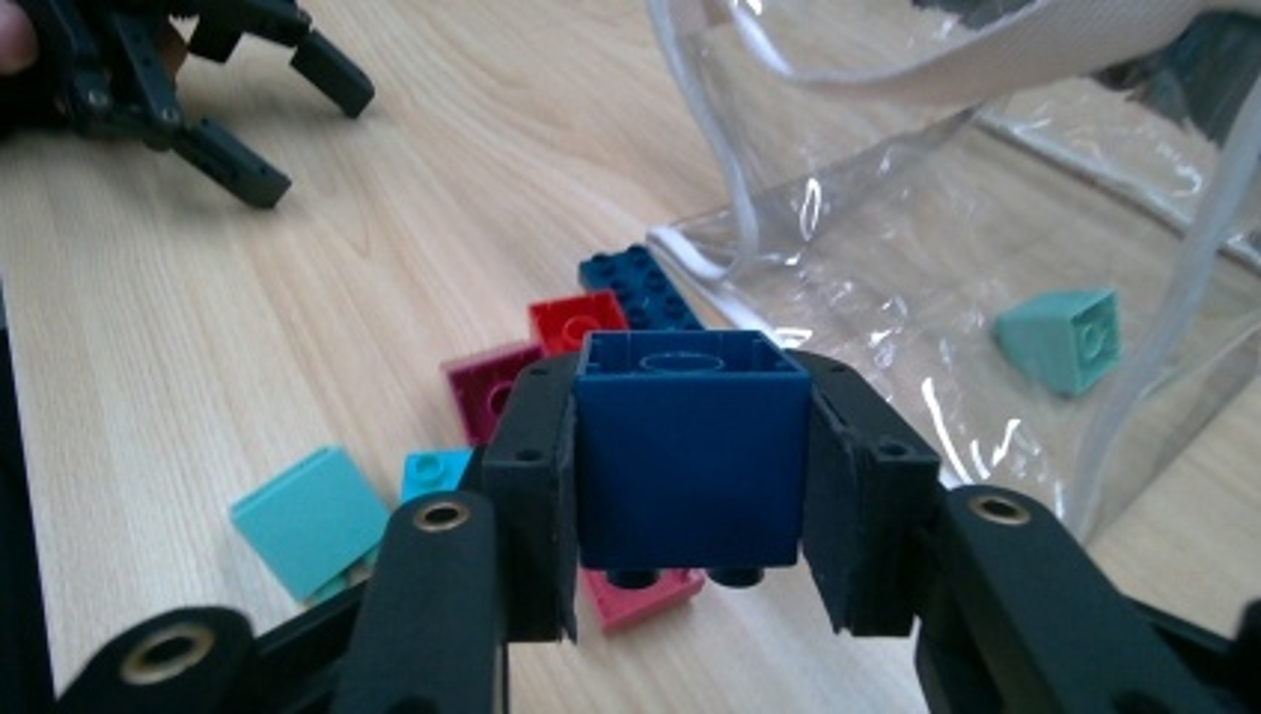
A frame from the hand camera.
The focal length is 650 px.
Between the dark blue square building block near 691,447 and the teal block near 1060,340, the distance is 9 inches.
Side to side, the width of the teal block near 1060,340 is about 2 inches.
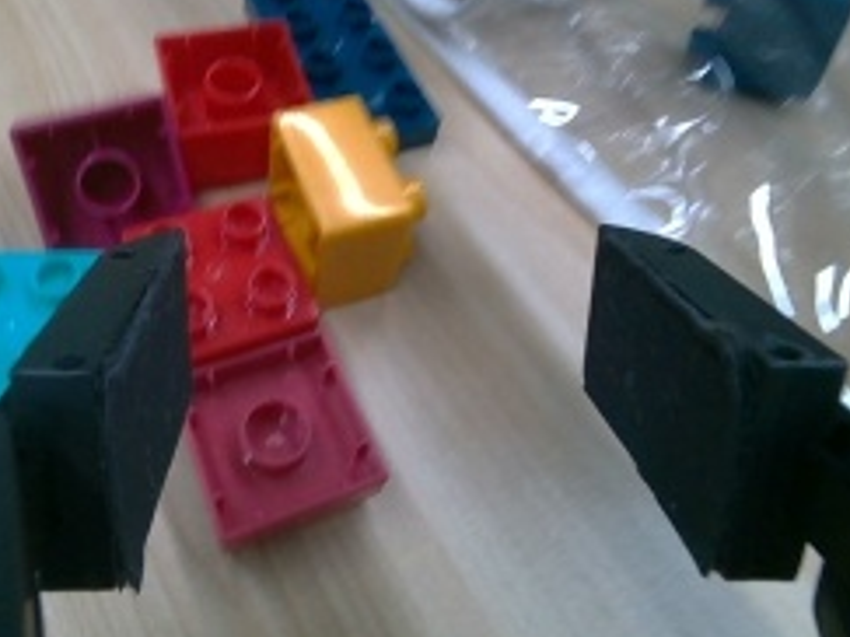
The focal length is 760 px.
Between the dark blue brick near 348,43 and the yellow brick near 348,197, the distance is 3 inches.
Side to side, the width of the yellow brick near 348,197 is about 1 inch.
